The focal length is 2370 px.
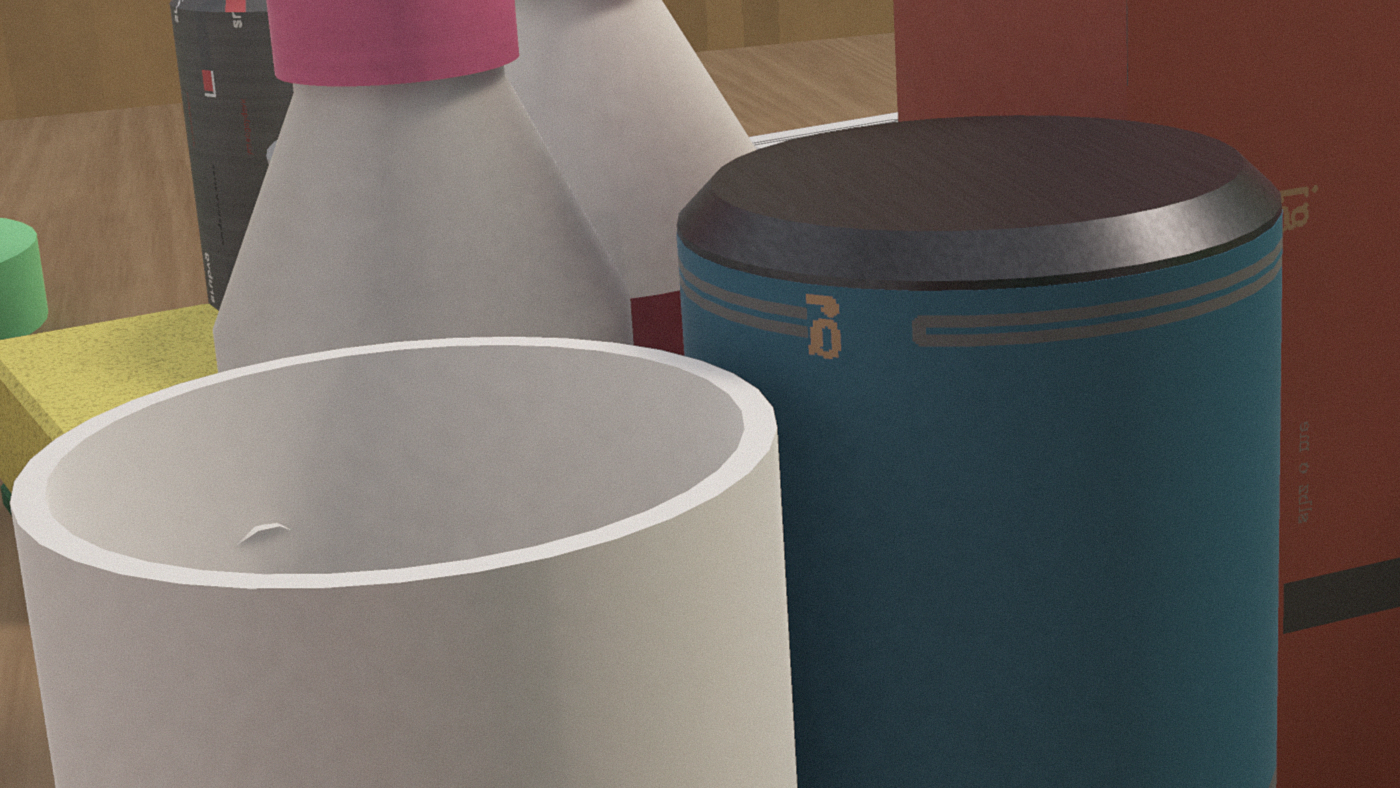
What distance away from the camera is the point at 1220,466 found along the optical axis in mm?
244

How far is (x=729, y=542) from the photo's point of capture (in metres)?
0.208

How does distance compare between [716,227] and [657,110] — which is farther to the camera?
[657,110]

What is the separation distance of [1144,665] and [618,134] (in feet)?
0.471

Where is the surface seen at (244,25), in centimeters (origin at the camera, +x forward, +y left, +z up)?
(56.6, 10.9, 8.8)

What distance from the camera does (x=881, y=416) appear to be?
0.237 metres

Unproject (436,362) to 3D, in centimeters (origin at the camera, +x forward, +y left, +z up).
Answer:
(25.6, 2.8, 0.3)

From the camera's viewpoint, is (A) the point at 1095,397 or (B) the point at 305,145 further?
(B) the point at 305,145

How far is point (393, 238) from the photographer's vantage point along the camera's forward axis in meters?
0.278

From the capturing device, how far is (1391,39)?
0.300 meters

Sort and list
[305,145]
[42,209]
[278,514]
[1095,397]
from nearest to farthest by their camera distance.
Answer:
[1095,397] < [278,514] < [305,145] < [42,209]

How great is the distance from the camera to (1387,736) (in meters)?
0.330

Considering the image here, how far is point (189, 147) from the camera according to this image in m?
0.597

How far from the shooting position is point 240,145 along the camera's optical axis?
0.577 metres

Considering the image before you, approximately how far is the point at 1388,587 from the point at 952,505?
0.363ft

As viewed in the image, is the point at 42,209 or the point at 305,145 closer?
the point at 305,145

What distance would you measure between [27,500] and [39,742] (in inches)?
8.68

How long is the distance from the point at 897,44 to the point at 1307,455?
85mm

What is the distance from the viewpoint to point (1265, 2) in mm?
292

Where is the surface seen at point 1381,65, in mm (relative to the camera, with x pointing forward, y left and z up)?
(300, -87, 42)

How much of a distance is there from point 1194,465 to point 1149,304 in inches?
0.75

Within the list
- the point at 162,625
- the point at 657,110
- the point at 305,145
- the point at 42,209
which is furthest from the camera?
the point at 42,209

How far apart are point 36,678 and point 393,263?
20.6 centimetres
